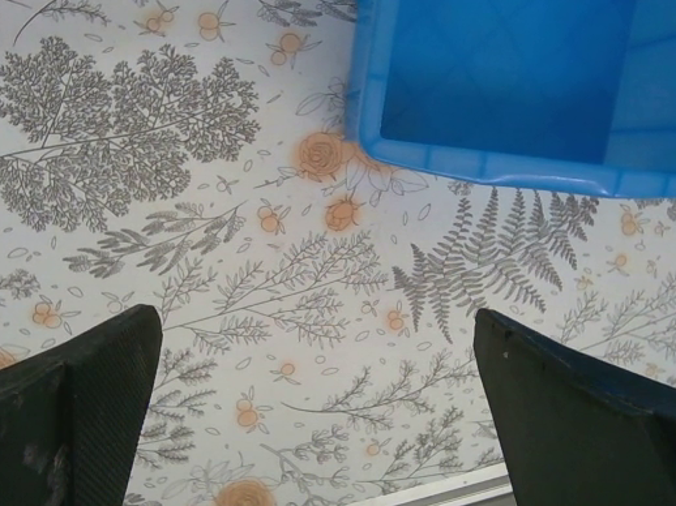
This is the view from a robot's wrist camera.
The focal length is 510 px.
Find out if the bin at pixel <538, 58> is farther than 600 mm from the camera
Write 1 for yes and 0 for no.
0
depth of the spot at <56, 84>
No need to be exact.
273 mm.
Judging from the image, how far is the bin at pixel <538, 58> from the spot at <497, 361>? No need to be exact.
259 mm.
What's the camera depth reading for the spot at <497, 361>? No need to be exact.
136 mm.
what is distance of the spot at <423, 343> to the camera
No need to be exact.
356 mm.
If I'm looking through this camera, how far away is the spot at <295, 134>? No need to be exact.
309 mm.
Need depth of the spot at <201, 414> from the camera. No need to be exact.
331 mm.
How far do you reckon the spot at <423, 343> is from the spot at <525, 454>? No need to be exact.
237 mm.
